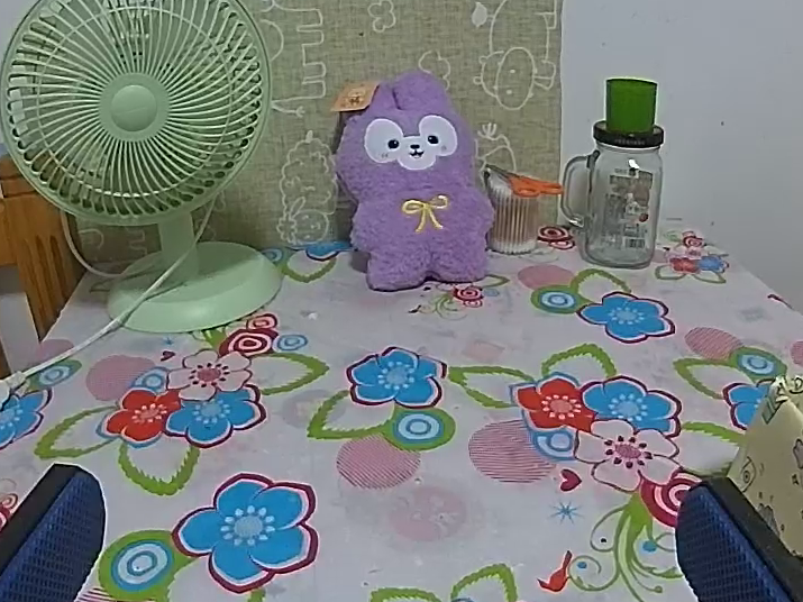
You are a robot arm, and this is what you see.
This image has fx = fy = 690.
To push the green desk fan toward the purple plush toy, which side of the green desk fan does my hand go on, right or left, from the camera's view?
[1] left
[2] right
1
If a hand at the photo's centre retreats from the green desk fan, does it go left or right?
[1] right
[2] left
1
